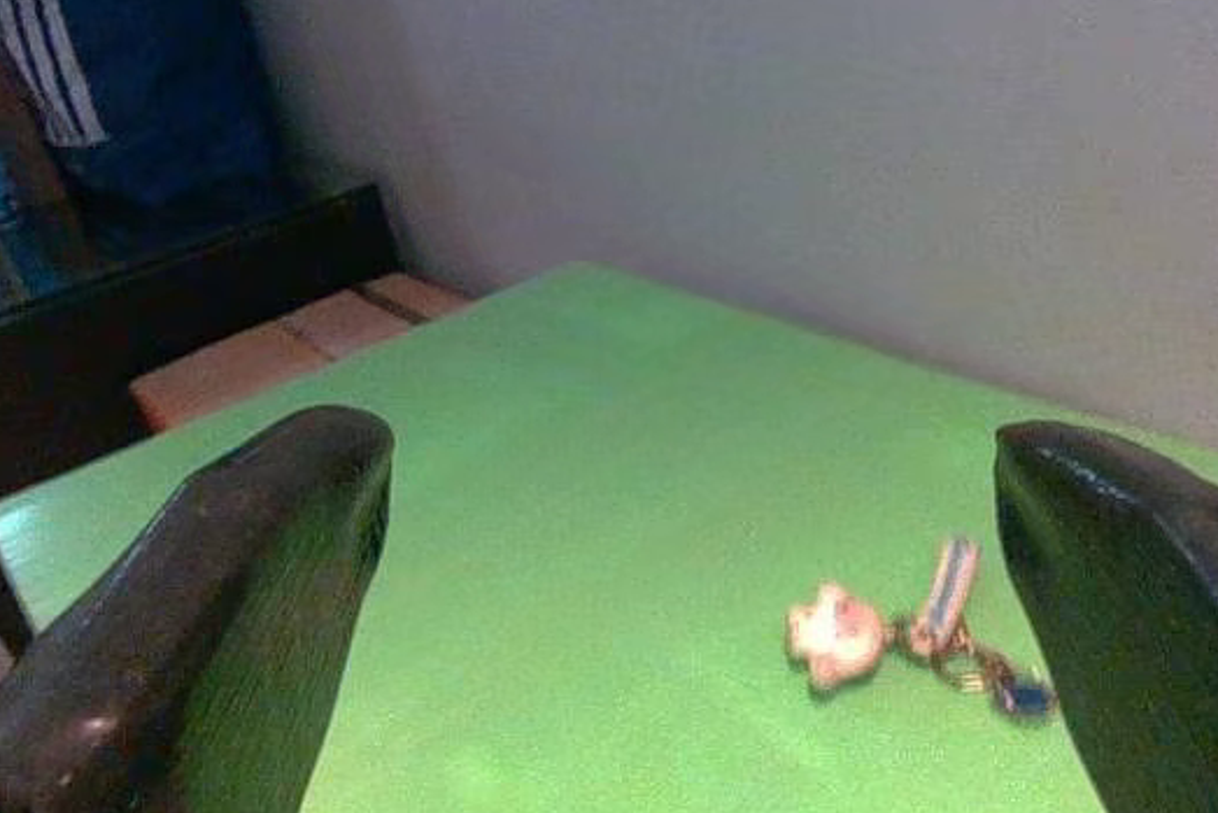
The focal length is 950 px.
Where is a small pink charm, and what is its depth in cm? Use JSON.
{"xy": [837, 634], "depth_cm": 36.1}
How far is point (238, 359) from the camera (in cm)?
90.2
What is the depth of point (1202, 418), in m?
0.471
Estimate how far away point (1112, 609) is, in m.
0.080
